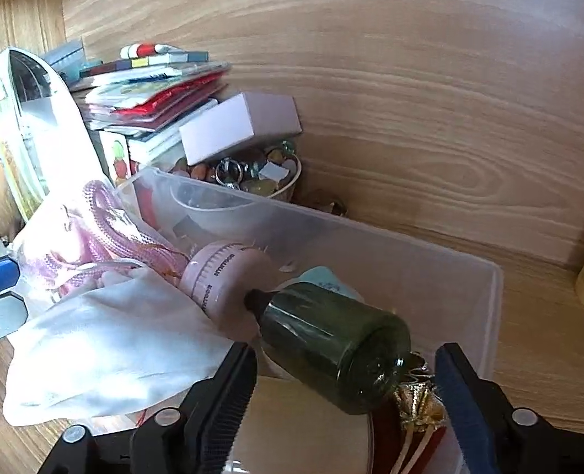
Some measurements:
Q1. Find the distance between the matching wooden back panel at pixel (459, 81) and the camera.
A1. The depth is 21.0 cm.

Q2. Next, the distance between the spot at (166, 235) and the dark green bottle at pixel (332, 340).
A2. About 21.7 cm, straight-line.

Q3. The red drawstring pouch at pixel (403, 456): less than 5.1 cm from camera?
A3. no

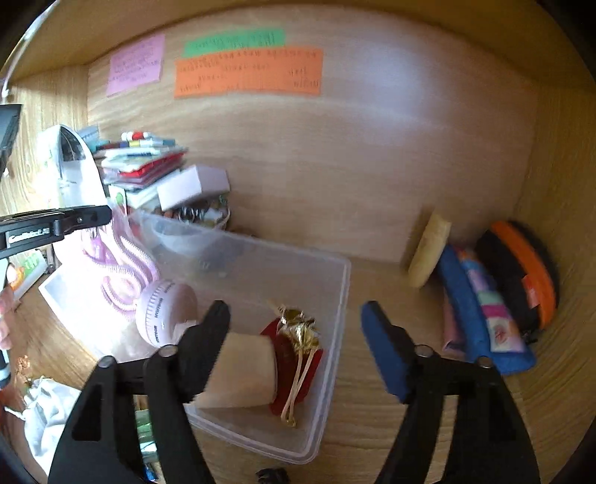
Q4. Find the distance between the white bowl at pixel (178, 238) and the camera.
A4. The depth is 24.3 cm.

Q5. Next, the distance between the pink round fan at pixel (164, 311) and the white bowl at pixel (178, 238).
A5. About 13.2 cm, straight-line.

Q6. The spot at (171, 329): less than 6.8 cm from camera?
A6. no

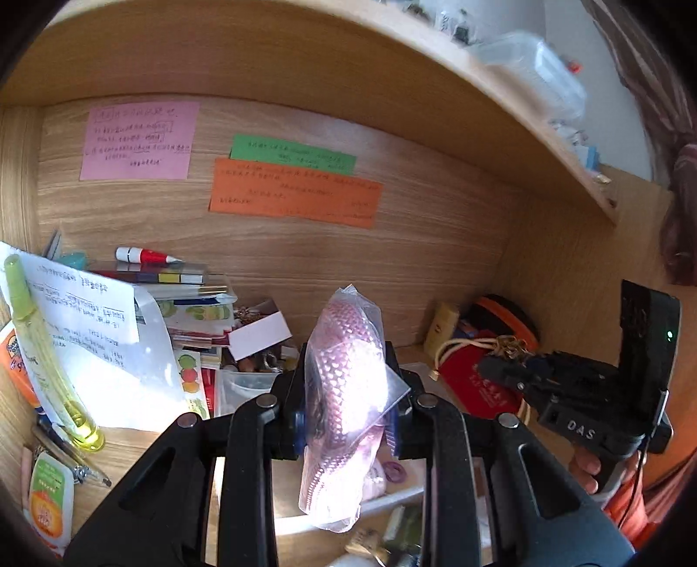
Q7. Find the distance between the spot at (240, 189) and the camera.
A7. The depth is 26.9 cm.

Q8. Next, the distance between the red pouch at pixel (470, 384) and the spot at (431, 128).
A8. About 23.0 cm, straight-line.

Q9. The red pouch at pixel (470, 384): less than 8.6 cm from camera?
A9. no

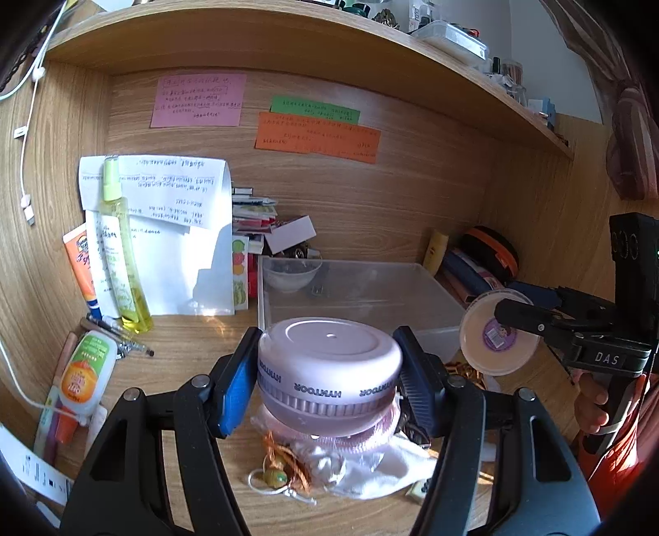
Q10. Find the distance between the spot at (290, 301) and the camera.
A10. The depth is 38.0 cm.

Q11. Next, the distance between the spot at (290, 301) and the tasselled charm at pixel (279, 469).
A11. About 25.4 cm, straight-line.

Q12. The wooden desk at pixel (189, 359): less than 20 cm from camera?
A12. no

